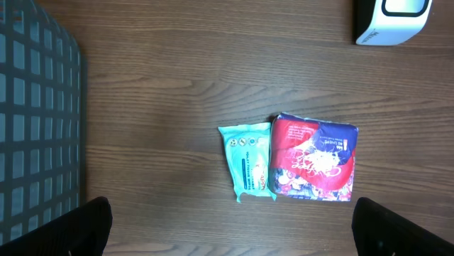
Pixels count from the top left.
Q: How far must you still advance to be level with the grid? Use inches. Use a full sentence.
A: Along the tool axis, the grid sits beyond the tool tip by 7.8 in.
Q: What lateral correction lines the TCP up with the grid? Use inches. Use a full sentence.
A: The side-to-side move that centers the gripper on the grid is 8.4 in left.
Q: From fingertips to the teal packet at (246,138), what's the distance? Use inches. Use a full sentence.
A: The teal packet is located 11.2 in from the end effector's fingertips.
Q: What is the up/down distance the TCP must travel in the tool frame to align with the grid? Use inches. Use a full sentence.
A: According to the wrist camera, the grid sits relative to the claw's center line at 1.4 in up.
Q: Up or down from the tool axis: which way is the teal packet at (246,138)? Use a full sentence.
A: To aim directly at the teal packet at (246,138), the end effector must shift, in its own frame, down.
